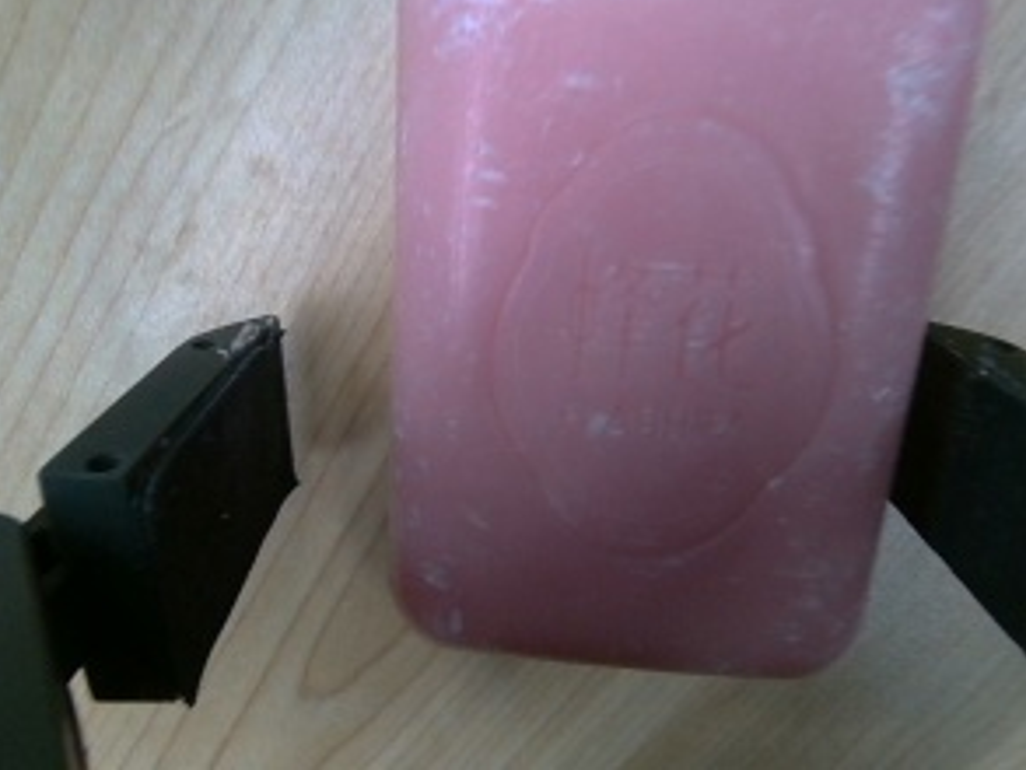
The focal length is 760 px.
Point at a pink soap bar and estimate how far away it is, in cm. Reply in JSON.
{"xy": [684, 92], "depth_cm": 6.0}
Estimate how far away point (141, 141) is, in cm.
9.6
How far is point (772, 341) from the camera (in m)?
0.065
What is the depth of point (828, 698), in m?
0.115
